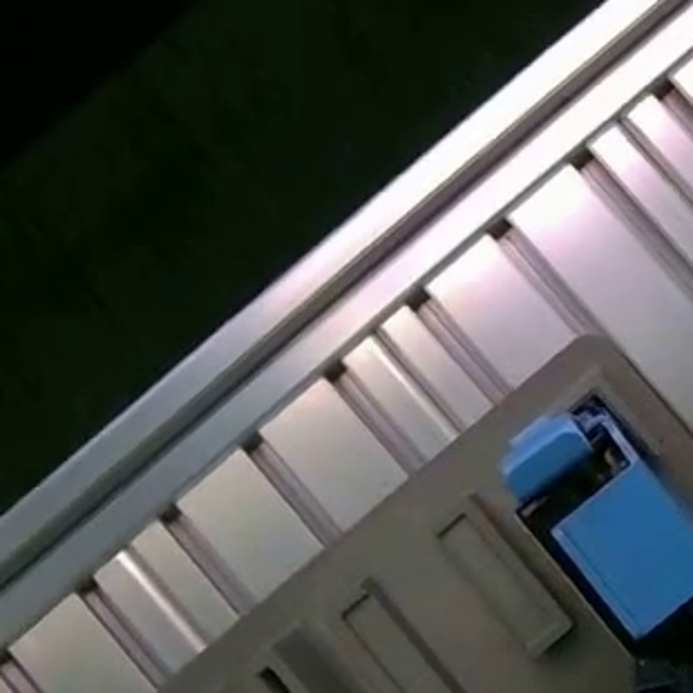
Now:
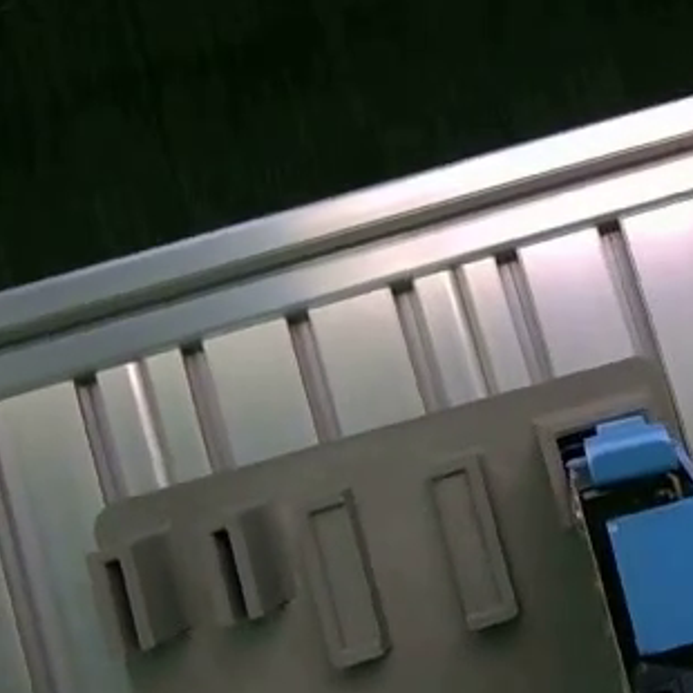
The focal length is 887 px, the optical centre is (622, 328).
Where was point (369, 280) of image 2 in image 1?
[303, 378]
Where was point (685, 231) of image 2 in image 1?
[573, 200]
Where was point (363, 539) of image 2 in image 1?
[402, 618]
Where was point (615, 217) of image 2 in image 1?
[502, 217]
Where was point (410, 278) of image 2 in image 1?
[338, 359]
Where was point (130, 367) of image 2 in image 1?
[121, 557]
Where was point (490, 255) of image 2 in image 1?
[403, 305]
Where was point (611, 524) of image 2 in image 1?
[555, 531]
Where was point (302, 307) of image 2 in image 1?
[253, 430]
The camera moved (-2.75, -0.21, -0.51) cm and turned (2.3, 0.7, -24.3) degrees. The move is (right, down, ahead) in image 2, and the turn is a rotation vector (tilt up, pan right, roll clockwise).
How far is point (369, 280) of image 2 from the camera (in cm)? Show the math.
In image 1: (303, 378)
Lens distortion: small
With the camera's turn undone = (303, 378) rotated by (-2.3, -0.7, 24.3) degrees = (291, 274)
Shift in x = 291 − 369 = -78 px
Pixels from centre = 291 − 622 = -331 px
Depth = (focal length × move right − pixels from centre × move ahead) / shift = (887 × (-2.75) − (-331) × (-0.51)) / (-78) = (-2439.25 − 168.81) / (-78) = -2608.06 / (-78) = 33.4 cm
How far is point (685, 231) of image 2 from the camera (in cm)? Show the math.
In image 1: (573, 200)
Lens distortion: small
With the camera's turn undone = (573, 200) rotated by (-2.3, -0.7, 24.3) degrees = (612, 224)
Shift in x = 612 − 685 = -73 px
Pixels from centre = 612 − 622 = -10 px
Depth = (focal length × move right − pixels from centre × move ahead) / shift = (887 × (-2.75) − (-10) × (-0.51)) / (-73) = (-2439.25 − 5.1) / (-73) = -2444.35 / (-73) = 33.5 cm
